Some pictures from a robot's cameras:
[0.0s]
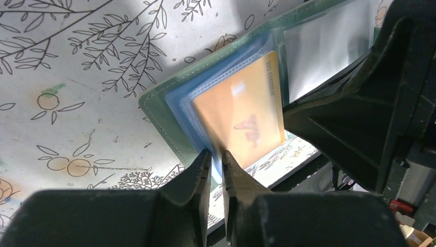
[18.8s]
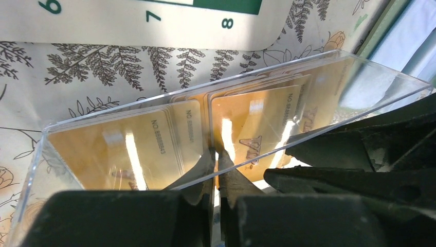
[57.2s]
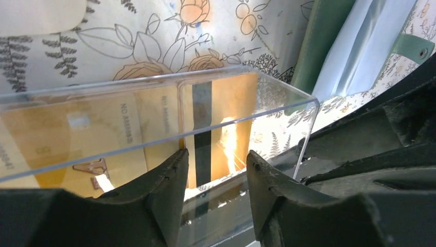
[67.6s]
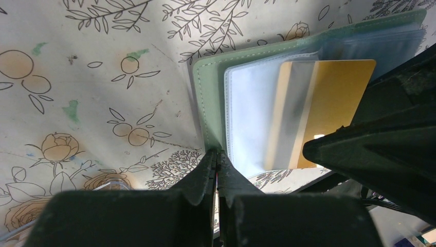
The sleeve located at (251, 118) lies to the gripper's right.
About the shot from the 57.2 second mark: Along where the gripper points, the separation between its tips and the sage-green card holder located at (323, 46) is 66 mm.
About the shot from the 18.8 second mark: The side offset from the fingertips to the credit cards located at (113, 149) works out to 54 mm to the left.
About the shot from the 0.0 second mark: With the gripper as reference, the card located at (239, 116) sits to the right.
